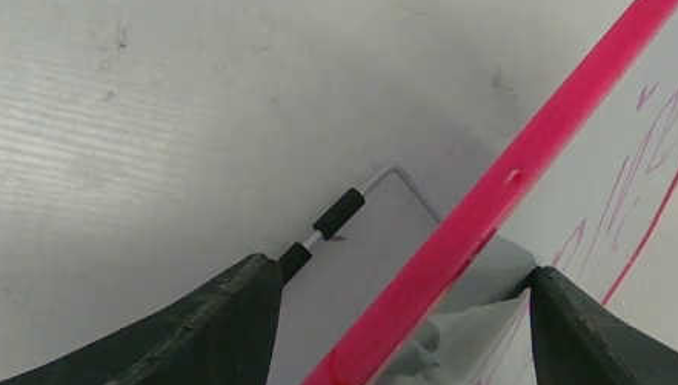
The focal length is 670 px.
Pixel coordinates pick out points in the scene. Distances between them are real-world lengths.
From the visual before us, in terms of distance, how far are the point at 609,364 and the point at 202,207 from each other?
0.24 metres

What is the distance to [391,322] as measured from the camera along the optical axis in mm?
92

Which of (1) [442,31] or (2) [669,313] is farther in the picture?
(2) [669,313]

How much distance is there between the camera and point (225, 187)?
0.995ft

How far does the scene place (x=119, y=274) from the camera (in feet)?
0.94

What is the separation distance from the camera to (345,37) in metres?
0.33

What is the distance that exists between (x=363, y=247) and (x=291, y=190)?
0.150 ft

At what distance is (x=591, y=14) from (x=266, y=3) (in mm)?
203

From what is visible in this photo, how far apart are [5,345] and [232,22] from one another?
161 mm

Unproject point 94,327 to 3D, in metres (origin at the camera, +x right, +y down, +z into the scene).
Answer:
(-0.097, 0.054, 0.281)

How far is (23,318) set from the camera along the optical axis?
272mm

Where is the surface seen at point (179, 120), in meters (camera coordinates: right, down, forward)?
(-0.067, -0.031, 0.297)

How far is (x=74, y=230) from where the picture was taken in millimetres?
280

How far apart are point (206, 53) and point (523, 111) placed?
0.18m

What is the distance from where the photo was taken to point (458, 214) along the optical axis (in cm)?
9.9

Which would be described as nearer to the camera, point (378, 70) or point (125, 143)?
point (125, 143)

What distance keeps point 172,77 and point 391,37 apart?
0.359 feet

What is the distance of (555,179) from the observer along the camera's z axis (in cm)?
12.0

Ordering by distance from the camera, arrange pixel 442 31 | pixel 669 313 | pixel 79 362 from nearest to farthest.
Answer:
1. pixel 79 362
2. pixel 442 31
3. pixel 669 313

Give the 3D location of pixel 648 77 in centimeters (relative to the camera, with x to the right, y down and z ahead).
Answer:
(6.4, -2.4, 13.0)

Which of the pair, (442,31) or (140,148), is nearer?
(140,148)

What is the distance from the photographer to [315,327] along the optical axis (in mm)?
317

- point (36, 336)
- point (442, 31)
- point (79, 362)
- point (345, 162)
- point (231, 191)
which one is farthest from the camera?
point (442, 31)
